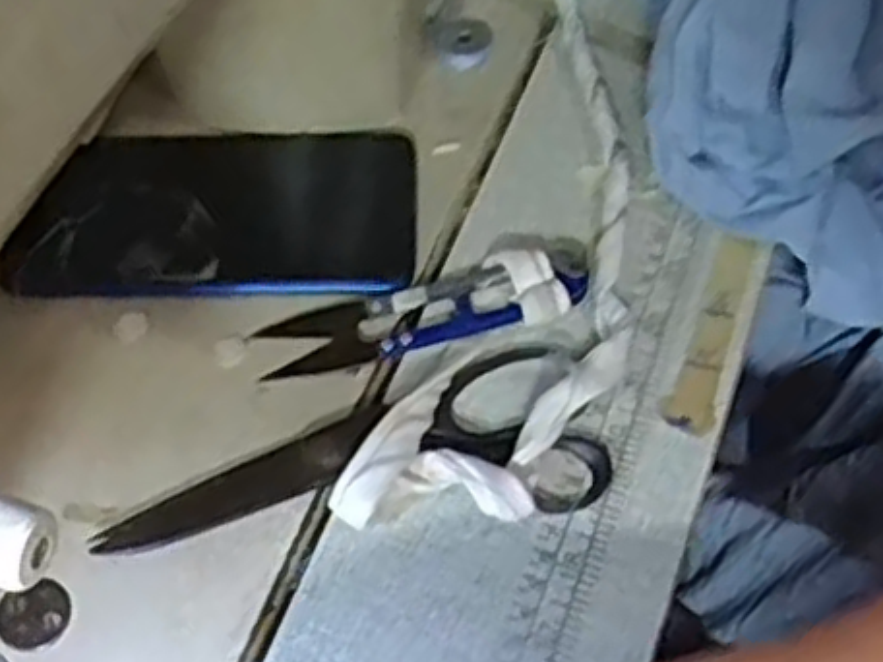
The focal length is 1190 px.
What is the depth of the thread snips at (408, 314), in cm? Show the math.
Edges: (250, 339), (582, 257)
True size across the line of sight ≈ 12.3 cm
Apparent size = √((582 - 250)² + (339 - 257)²) = 342 px
Depth = focal length × true size / apparent size = 1190 × 12.3 / 342 = 42.8 cm
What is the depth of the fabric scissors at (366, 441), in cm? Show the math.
Edges: (101, 530), (607, 487)
True size across the line of sight ≈ 16.7 cm
Apparent size = √((607 - 101)² + (530 - 487)²) = 508 px
Depth = focal length × true size / apparent size = 1190 × 16.7 / 508 = 39.1 cm
